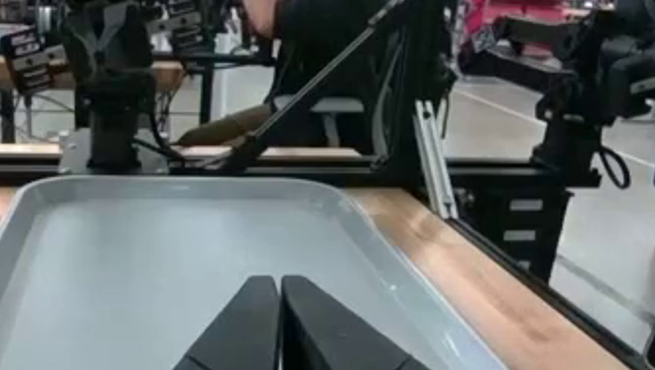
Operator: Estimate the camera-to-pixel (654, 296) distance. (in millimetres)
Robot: 2665 mm.
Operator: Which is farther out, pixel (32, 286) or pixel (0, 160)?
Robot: Pixel (0, 160).
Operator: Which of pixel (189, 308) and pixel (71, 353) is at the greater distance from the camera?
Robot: Pixel (189, 308).
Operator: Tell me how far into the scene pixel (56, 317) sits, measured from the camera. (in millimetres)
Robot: 444 mm.
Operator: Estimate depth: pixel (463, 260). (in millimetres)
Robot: 640 mm.
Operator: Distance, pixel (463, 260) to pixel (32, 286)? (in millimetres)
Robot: 397 mm.
